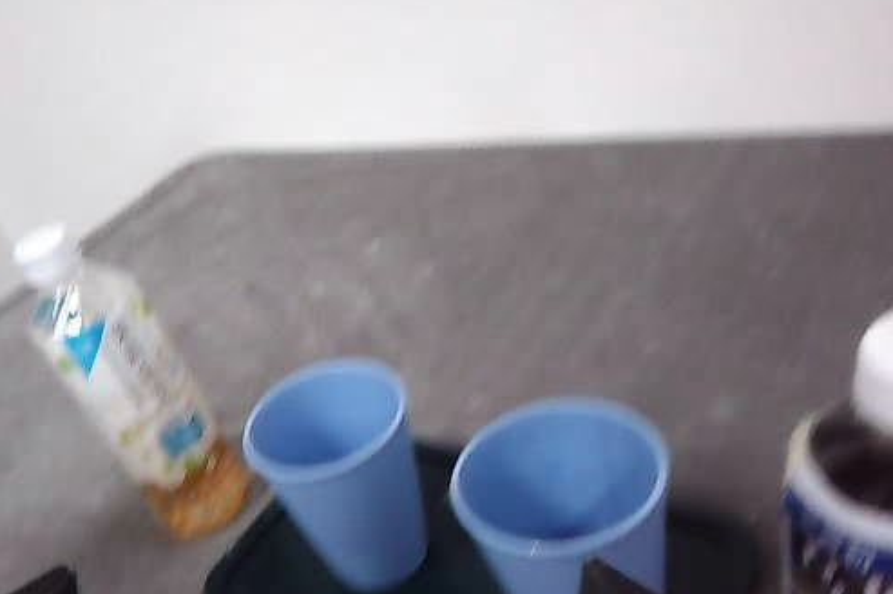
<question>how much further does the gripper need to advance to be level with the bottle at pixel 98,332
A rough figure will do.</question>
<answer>32 cm.</answer>
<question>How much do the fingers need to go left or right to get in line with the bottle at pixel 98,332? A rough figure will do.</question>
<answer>12 cm left.</answer>
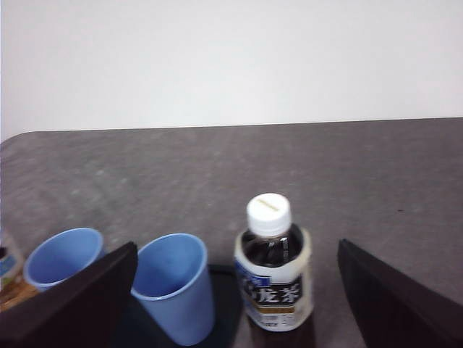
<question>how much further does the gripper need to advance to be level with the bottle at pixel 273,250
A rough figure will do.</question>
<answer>10 cm.</answer>
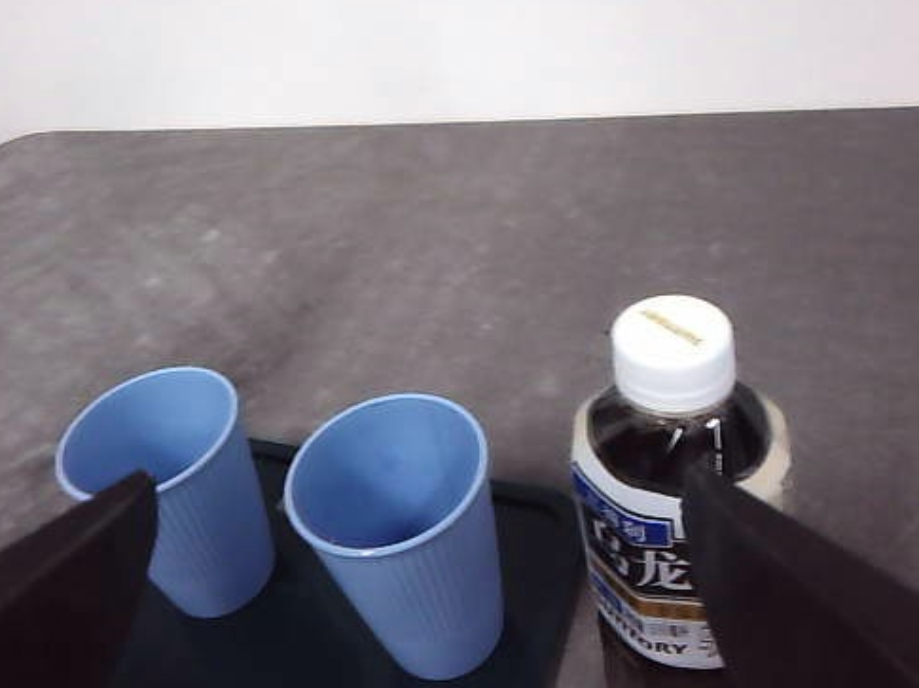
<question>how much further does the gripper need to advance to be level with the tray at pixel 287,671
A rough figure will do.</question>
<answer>20 cm.</answer>
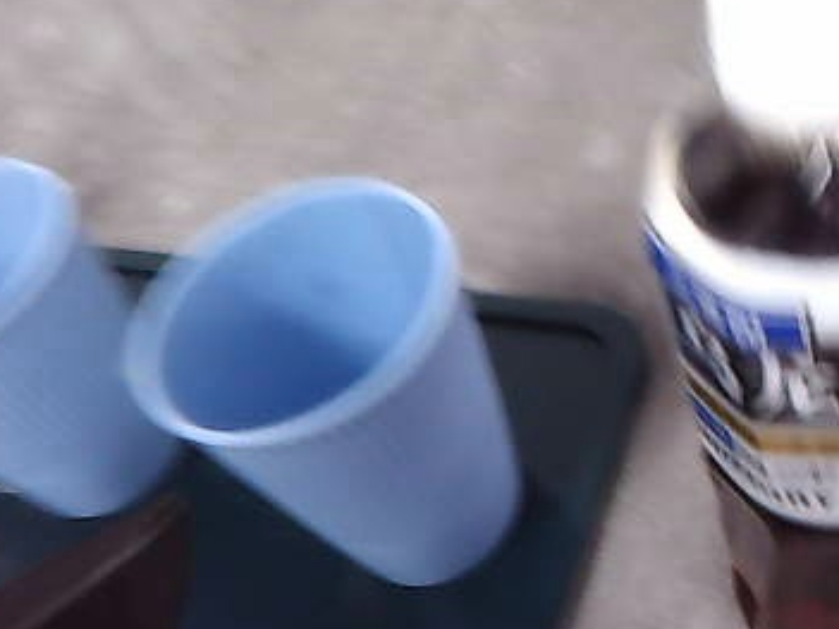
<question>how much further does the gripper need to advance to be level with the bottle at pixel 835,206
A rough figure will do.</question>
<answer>5 cm.</answer>
